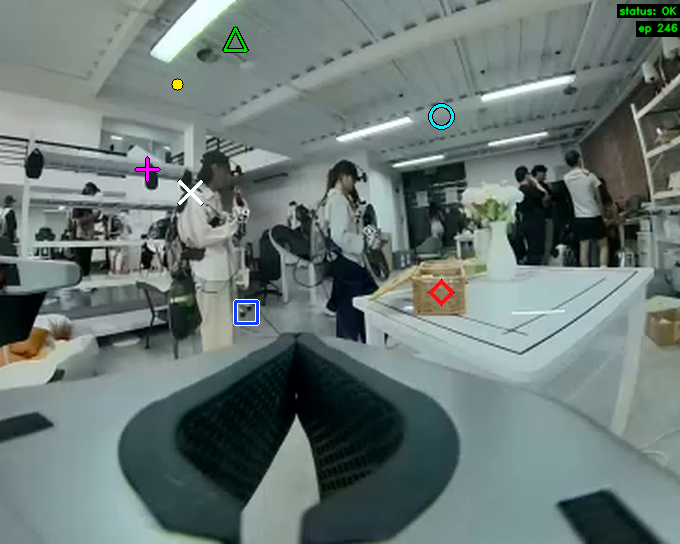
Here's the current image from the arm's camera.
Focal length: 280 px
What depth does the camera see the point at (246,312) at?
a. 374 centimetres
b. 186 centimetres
a
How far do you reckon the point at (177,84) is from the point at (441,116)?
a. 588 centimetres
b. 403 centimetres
b
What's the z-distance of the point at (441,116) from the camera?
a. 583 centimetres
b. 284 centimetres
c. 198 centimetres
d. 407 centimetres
d
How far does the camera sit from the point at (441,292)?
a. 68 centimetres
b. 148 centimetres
a
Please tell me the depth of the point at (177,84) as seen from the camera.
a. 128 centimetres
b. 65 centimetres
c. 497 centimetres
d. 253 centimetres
d
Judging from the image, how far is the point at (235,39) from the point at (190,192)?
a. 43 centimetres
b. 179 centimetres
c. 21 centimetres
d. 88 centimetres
b
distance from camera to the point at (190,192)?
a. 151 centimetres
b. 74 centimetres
a
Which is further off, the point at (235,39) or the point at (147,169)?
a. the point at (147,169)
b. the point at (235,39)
a
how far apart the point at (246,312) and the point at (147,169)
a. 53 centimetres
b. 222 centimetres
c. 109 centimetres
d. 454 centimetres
b
